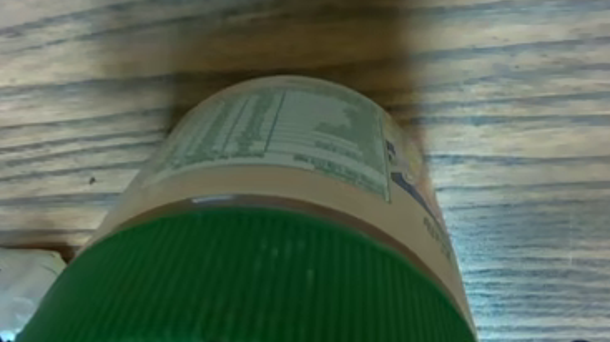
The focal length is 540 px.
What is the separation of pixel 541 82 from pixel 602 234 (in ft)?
0.147

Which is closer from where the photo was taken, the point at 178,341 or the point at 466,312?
the point at 178,341

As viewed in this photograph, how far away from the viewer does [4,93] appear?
13.0cm

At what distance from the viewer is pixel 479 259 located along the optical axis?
14.1cm

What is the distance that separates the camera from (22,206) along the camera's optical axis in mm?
144

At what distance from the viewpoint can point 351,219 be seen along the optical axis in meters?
0.068

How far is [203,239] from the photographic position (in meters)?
0.060

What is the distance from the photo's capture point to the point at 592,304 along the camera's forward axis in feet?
0.475

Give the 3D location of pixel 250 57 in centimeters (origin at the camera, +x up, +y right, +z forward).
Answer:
(2.6, -1.2, 12.2)

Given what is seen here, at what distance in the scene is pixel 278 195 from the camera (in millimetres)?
68

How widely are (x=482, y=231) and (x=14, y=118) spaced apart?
121 millimetres

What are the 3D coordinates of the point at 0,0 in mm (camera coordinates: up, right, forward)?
(38, -69, 120)

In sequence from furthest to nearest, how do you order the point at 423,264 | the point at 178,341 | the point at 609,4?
the point at 609,4
the point at 423,264
the point at 178,341

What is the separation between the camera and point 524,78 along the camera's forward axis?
12.0 centimetres

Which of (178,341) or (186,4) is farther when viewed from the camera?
(186,4)

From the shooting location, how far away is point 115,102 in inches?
5.07

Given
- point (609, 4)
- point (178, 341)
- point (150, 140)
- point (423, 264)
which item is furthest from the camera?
point (150, 140)

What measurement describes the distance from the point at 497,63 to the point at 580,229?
1.95 inches

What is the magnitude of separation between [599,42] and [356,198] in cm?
7.7

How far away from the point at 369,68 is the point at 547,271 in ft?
0.237

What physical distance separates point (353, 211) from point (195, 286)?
24 mm

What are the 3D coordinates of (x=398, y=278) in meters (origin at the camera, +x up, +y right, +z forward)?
(-0.012, 0.011, 0.063)
